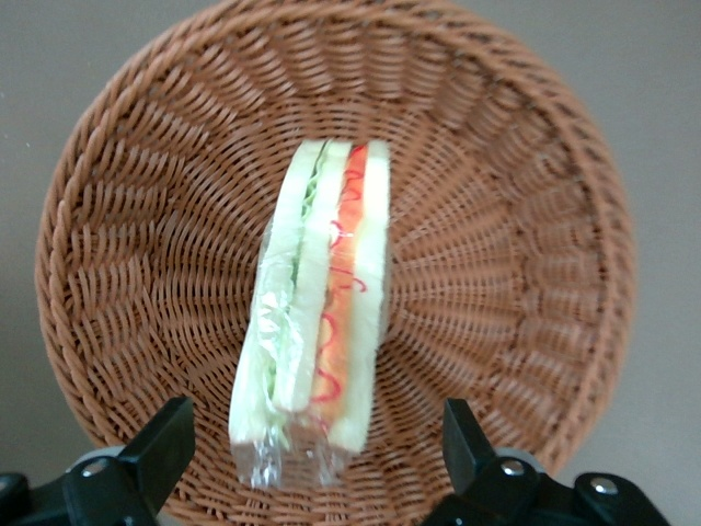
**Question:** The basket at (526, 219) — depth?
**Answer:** 23.9 centimeters

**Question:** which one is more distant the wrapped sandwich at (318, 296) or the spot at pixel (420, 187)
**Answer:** the spot at pixel (420, 187)

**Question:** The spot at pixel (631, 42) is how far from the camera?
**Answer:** 24.2 centimeters

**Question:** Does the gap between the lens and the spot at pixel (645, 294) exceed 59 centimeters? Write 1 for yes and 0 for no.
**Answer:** 0

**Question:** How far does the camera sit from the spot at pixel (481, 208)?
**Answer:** 24.1 centimeters

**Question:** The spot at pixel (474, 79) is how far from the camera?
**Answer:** 20.1 centimeters

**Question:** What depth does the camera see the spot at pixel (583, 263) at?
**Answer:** 21.5 centimeters

